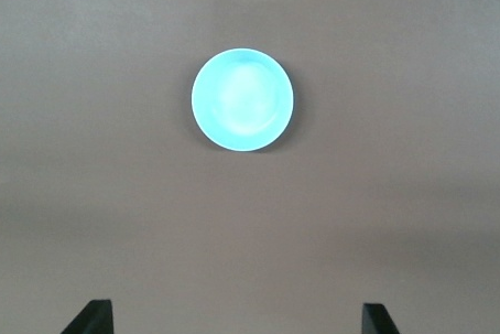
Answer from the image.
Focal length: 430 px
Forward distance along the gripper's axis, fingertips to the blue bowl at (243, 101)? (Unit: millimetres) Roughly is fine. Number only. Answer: 389
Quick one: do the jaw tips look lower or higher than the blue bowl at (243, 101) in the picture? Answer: lower
